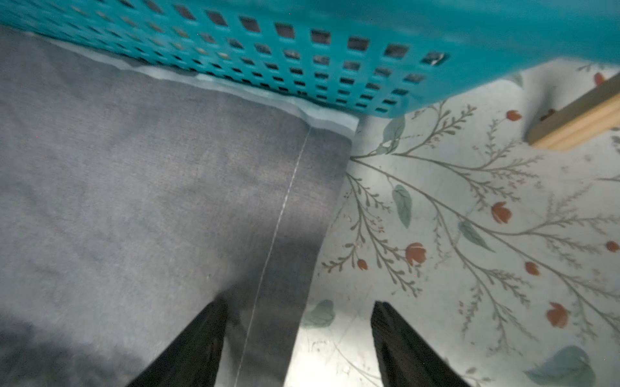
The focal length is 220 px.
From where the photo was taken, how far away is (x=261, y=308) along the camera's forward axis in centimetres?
9.2

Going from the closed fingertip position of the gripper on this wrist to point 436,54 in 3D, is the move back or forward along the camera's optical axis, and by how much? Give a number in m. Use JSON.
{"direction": "back", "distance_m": 0.033}

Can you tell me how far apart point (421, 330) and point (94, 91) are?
201 mm

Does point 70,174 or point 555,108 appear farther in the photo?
point 555,108

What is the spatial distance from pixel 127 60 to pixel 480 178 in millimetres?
200

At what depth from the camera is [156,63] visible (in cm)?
10.9

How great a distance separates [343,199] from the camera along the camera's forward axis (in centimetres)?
12.9

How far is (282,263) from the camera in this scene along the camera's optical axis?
9.2 centimetres

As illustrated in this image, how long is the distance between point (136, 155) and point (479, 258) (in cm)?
18.4

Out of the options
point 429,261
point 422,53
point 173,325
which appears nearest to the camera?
point 422,53

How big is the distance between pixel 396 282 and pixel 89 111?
17.6 cm

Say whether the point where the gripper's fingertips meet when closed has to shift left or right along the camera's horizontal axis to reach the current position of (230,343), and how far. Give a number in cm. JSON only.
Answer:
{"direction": "left", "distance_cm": 3.2}

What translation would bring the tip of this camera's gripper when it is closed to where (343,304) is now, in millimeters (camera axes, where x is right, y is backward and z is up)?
(22, -26, -8)

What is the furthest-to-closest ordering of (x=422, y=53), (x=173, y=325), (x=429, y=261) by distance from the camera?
(x=429, y=261) → (x=173, y=325) → (x=422, y=53)

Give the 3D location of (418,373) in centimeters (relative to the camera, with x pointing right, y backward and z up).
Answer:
(3.3, -6.1, -4.8)

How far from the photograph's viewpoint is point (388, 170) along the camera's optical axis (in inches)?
5.11

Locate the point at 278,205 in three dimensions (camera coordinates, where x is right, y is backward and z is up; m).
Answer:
(-0.011, -0.093, -0.006)

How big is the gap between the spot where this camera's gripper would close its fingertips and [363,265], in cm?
4.5

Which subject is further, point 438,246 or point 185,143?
point 438,246

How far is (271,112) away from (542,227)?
0.522 feet

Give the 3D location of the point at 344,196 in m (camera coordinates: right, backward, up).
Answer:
(0.025, -0.129, -0.003)

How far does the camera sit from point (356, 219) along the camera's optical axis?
0.127 metres

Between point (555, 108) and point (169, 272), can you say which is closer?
point (169, 272)

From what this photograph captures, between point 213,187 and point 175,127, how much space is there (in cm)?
3.2

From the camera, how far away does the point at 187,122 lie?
100mm

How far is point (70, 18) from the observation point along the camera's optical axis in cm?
8.6

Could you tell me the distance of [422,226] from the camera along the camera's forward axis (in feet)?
0.409
